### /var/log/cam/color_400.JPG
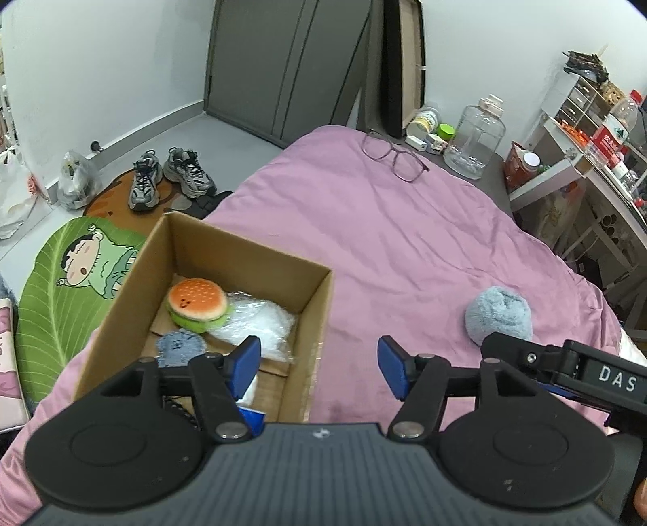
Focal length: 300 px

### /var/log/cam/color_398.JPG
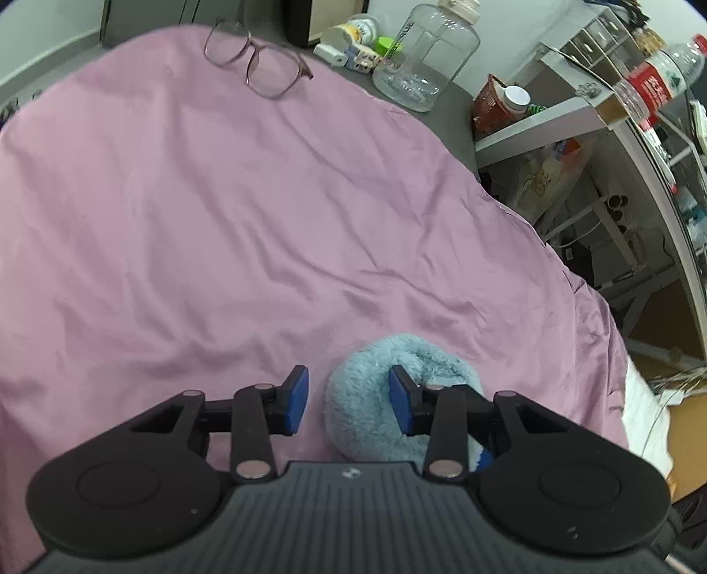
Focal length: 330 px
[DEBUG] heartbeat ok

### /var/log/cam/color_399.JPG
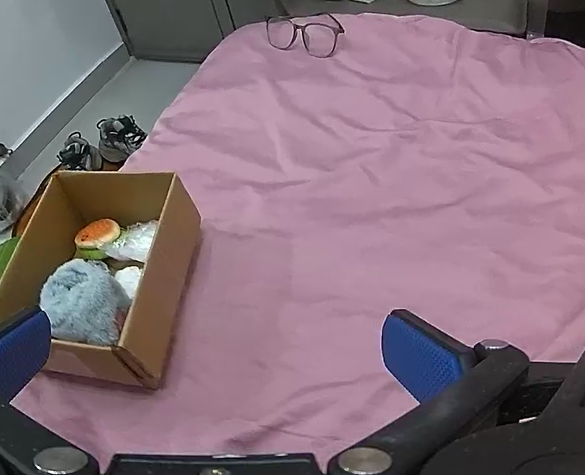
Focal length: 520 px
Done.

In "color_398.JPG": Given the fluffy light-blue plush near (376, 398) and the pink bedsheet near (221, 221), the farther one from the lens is the pink bedsheet.
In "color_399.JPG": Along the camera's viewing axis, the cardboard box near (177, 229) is 49.9 cm out.
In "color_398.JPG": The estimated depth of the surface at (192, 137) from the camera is 20.6 cm.
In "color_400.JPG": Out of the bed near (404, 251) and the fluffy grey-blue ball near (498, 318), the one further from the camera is the bed.
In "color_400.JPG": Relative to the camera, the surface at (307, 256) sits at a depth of 36.6 cm.
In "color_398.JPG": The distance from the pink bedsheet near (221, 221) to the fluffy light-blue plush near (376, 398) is 14.5 cm.
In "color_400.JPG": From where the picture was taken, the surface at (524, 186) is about 65.7 cm away.
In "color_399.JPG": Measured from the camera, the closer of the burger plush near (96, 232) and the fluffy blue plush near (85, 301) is the fluffy blue plush.
